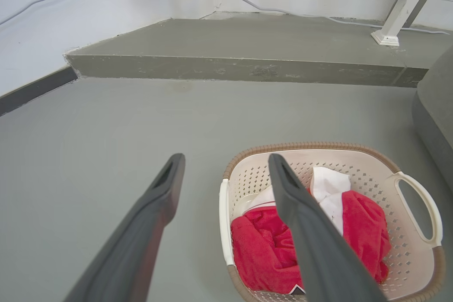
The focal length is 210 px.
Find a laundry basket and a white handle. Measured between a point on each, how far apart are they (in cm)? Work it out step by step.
Laundry basket: at (415, 260), depth ≈ 27.4 cm
White handle: at (434, 241), depth ≈ 26.0 cm
Offset across the image ≈ 3.4 cm
Depth offset = 27.4 - 26.0 = 1.4 cm
Total distance = sqrt(offset across the image^2 + depth offset^2) = sqrt(3.4^2 + 1.4^2) = 3.7 cm
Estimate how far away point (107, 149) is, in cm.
50.2
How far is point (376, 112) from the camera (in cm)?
58.7
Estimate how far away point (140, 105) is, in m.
0.59
